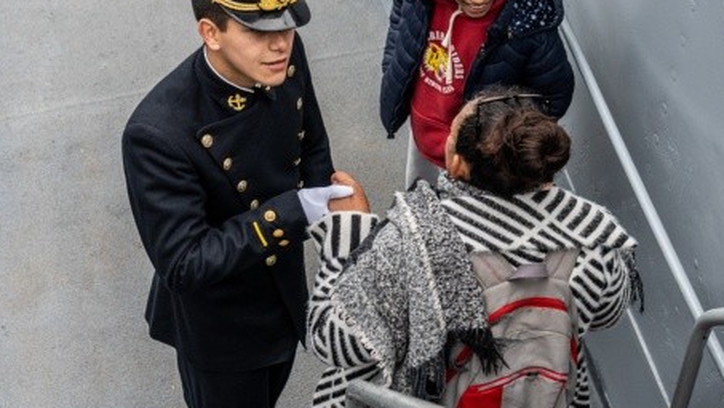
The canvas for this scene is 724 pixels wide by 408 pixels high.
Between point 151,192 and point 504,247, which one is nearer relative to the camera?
point 504,247

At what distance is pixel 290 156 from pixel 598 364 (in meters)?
1.30

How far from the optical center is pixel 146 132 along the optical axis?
9.81ft

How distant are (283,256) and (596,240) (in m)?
0.97

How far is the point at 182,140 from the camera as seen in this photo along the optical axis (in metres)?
3.03

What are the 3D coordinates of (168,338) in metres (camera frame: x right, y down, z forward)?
(-0.52, 0.36, 3.54)

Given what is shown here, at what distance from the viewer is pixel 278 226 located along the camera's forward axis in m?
3.07

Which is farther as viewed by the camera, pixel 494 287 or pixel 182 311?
pixel 182 311

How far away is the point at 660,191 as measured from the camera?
11.2 ft

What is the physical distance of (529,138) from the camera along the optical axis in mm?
2500

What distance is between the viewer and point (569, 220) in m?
2.60

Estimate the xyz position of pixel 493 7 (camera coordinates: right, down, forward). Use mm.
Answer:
(354, -531, 3467)

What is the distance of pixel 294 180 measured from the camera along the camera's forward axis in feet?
11.1

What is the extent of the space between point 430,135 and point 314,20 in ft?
6.66

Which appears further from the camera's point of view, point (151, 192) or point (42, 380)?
point (42, 380)

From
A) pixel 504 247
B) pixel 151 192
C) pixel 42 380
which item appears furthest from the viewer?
pixel 42 380

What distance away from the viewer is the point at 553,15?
136 inches

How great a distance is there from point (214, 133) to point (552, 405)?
3.37ft

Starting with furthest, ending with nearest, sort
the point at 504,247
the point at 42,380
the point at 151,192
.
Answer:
the point at 42,380, the point at 151,192, the point at 504,247

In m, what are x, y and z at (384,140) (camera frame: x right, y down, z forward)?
(0.09, -0.25, 5.13)

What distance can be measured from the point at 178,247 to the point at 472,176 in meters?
0.80

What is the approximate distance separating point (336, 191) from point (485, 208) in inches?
23.1

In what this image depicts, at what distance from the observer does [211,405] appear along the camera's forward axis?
137 inches
